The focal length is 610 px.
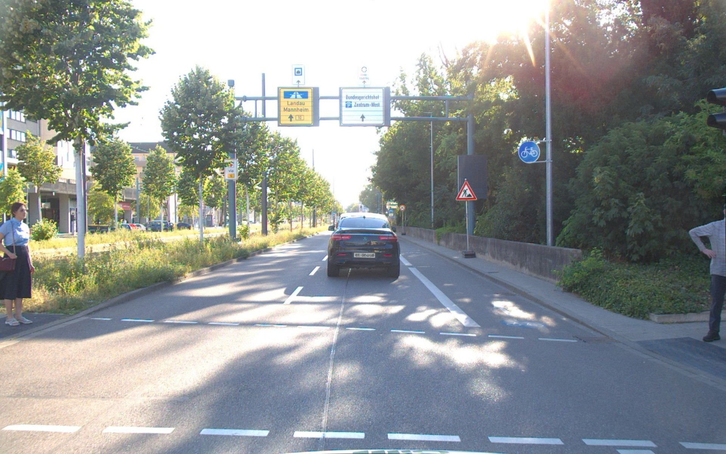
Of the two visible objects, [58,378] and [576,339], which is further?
[576,339]

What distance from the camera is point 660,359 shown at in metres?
7.39

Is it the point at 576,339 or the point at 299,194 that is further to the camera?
the point at 299,194

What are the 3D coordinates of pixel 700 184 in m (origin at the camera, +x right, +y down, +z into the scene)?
(6.14, -0.69, 11.30)

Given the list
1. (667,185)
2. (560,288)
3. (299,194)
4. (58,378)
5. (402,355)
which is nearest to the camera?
(58,378)

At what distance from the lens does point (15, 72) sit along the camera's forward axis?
1239cm

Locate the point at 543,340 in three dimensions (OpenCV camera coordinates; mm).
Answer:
(2410, 1542, 8420)

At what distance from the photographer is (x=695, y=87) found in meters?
15.7

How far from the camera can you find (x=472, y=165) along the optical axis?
91.6 ft

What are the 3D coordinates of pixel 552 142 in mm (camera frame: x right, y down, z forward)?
(5886, -2485, 19563)

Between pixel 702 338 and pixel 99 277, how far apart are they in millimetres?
10968

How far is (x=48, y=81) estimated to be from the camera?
38.1 feet

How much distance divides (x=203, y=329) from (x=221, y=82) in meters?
15.1

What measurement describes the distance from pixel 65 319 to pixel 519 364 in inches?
268

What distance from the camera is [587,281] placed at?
12.1 meters

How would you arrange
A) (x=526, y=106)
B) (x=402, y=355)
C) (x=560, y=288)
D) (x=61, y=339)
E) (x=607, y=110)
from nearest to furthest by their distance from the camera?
(x=402, y=355) < (x=61, y=339) < (x=560, y=288) < (x=607, y=110) < (x=526, y=106)

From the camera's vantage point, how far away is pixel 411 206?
63.5 metres

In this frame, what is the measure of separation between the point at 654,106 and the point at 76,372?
17.9 meters

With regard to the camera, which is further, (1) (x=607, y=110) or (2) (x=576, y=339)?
(1) (x=607, y=110)

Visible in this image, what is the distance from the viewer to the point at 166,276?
1389 cm

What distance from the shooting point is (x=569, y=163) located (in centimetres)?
1868

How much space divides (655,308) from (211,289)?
9283 millimetres

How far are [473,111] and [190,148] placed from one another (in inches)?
459
